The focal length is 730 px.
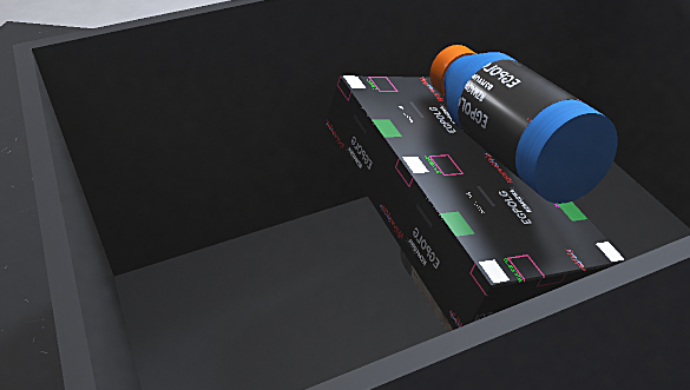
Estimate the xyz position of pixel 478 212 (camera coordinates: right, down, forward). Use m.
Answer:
(0.063, 0.008, 0.342)

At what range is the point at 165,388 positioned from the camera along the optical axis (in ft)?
1.37

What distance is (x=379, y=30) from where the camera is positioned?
1.462 ft

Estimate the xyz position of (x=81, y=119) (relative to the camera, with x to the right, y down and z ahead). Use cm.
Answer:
(-14.2, -4.1, 40.7)

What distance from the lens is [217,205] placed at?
48.1 cm

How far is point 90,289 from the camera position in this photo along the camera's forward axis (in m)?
0.30

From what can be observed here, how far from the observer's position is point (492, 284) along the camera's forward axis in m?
0.30

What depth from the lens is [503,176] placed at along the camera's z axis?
1.223 feet

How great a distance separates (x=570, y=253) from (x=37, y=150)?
23.7 centimetres

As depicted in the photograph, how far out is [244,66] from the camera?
1.396 feet

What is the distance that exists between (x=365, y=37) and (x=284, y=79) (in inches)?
2.19

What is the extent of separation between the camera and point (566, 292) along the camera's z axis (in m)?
0.24

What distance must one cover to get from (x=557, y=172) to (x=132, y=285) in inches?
11.14

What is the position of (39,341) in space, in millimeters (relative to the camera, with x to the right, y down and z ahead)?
(-181, 86, 451)

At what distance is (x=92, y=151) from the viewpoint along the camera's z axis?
42.2cm
